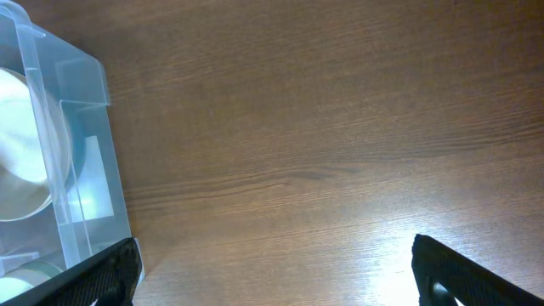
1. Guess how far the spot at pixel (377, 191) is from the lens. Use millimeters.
The camera is 384 millimeters from the spot at pixel (377, 191).
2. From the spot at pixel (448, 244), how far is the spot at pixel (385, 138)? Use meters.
roughly 0.171 meters
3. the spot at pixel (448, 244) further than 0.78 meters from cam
No
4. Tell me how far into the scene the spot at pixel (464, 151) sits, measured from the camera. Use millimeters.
Close to 371 millimeters.
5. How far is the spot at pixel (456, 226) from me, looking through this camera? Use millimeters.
About 377 millimeters.
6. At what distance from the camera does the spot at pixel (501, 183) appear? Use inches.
Depth: 14.5 inches.
